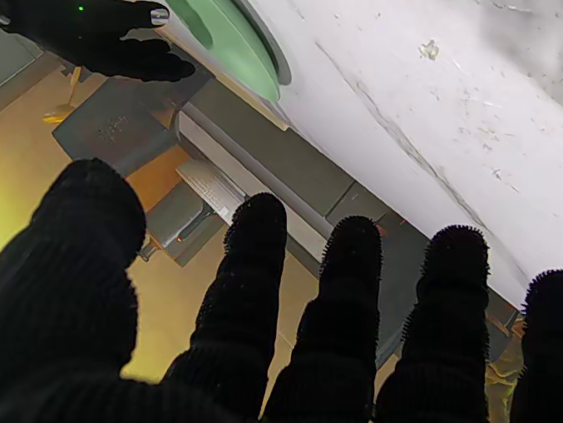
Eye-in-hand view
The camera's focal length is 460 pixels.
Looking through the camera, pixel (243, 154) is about 655 millimetres away.
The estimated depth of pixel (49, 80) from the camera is 804 millimetres.
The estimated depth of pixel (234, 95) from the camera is 693 millimetres.
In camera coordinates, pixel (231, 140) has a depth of 668 millimetres.
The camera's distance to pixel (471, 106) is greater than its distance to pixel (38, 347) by 146 millimetres.
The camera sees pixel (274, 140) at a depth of 644 millimetres.
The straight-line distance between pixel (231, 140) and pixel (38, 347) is 618 millimetres.
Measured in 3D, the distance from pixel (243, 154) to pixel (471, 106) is 469 millimetres.
